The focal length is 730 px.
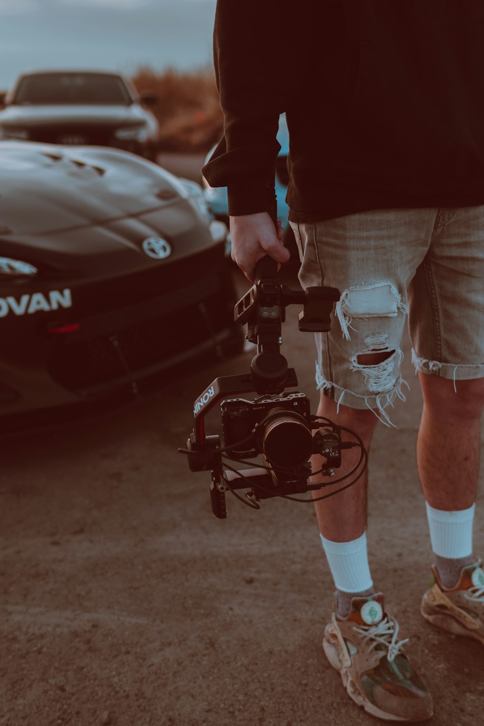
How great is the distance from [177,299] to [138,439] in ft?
1.97

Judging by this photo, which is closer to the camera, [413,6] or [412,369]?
[413,6]

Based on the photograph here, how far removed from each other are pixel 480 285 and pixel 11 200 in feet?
6.44

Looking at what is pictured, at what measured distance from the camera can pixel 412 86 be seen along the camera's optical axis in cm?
143

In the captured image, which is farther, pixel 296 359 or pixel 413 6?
pixel 296 359

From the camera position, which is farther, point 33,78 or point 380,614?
point 33,78

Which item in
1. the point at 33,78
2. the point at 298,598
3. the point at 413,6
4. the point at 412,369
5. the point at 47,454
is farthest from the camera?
the point at 33,78

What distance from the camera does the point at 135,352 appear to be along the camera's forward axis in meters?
2.88

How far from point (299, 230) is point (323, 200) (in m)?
0.12

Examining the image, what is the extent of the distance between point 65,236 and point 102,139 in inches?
223

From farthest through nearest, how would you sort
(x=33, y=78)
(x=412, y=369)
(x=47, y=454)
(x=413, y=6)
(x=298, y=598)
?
(x=33, y=78), (x=412, y=369), (x=47, y=454), (x=298, y=598), (x=413, y=6)

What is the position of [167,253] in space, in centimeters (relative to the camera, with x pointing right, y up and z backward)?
(-30, 45, -297)

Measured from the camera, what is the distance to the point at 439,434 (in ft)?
6.01

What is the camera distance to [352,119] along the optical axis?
1.45m

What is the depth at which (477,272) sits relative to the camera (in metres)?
1.61

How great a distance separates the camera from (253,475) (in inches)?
54.4

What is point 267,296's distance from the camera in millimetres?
1327

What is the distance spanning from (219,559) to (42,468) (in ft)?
3.07

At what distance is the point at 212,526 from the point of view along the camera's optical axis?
7.99ft

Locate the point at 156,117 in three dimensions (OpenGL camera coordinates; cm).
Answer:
(-203, 586, -1738)

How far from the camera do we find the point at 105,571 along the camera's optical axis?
2.23 meters

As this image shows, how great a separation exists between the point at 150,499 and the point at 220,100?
154 centimetres

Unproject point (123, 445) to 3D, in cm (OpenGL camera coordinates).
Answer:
(-48, -34, -299)
